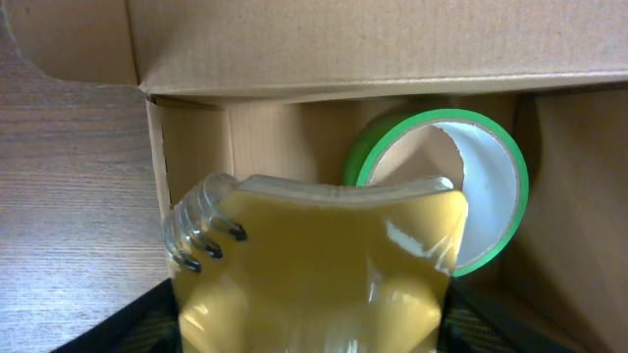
Question: what move, relative to the hand itself, reaches the box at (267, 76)
Roughly is fine. Write numbers in words.
Answer: Thirteen millimetres left, then fifty-seven millimetres up, then twenty-seven millimetres forward.

